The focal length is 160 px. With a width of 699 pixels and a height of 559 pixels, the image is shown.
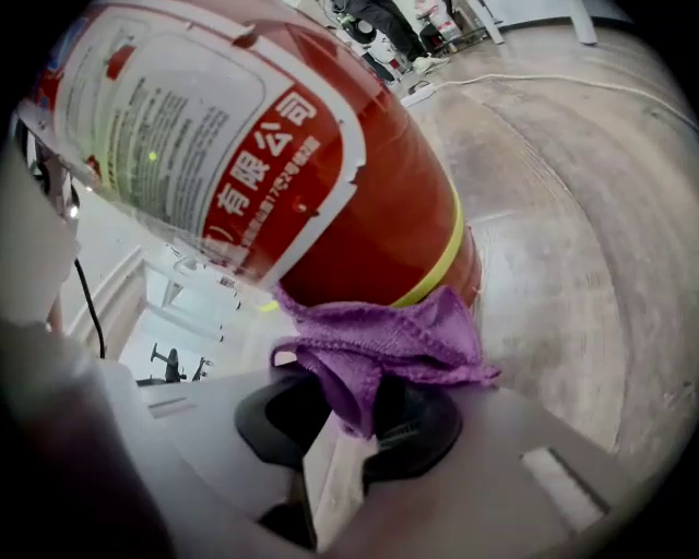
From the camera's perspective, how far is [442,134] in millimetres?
208

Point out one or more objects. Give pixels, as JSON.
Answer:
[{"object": "cloth", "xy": [382, 339]}]

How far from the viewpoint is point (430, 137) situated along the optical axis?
0.757ft

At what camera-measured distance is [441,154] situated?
0.193 metres
